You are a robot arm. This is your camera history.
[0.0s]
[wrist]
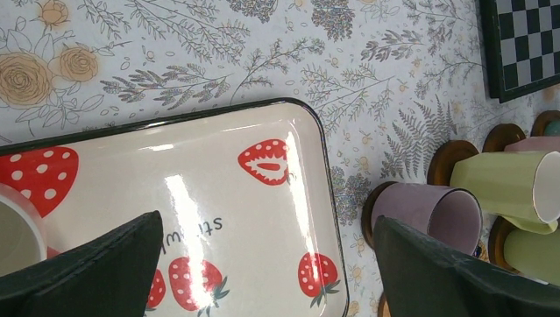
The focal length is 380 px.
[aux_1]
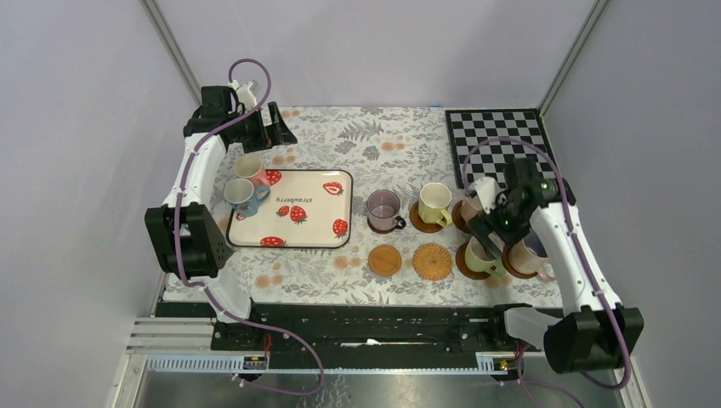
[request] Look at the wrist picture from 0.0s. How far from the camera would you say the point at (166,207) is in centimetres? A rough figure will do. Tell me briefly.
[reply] Depth: 33 cm.
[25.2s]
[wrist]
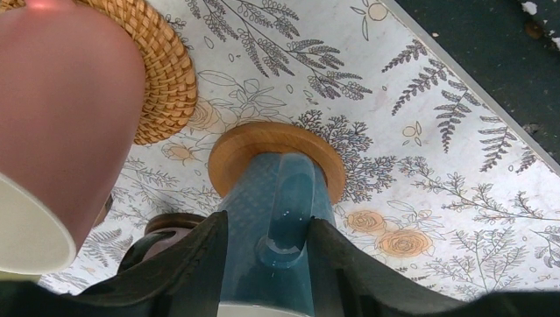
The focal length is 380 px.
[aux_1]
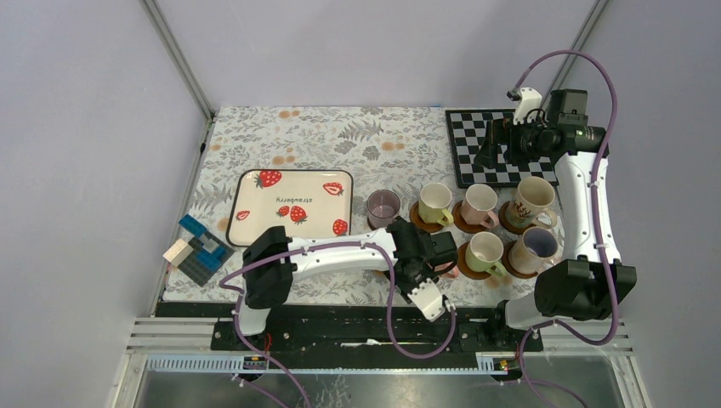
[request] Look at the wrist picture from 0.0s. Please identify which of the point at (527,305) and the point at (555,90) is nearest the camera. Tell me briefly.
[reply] The point at (527,305).
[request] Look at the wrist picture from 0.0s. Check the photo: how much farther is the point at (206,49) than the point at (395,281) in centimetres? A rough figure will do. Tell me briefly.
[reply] Approximately 22 cm.
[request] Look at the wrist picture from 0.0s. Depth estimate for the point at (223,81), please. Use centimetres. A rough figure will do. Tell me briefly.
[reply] It's roughly 35 cm from the lens.
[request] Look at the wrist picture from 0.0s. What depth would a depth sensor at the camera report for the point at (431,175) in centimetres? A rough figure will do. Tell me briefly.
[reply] About 50 cm from the camera.
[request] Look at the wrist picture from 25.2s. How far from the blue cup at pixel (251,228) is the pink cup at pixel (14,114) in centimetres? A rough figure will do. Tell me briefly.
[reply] Around 10 cm, point to point.
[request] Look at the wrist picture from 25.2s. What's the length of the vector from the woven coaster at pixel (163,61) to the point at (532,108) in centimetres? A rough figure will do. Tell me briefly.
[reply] ~19 cm
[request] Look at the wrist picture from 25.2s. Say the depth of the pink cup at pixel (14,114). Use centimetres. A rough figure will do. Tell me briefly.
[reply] I'd estimate 11 cm.
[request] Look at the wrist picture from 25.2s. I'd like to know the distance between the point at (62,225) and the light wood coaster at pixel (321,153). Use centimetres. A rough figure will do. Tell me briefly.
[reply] About 15 cm.
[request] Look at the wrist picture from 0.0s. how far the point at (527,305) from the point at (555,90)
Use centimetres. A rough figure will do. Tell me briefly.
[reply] It's about 76 cm.
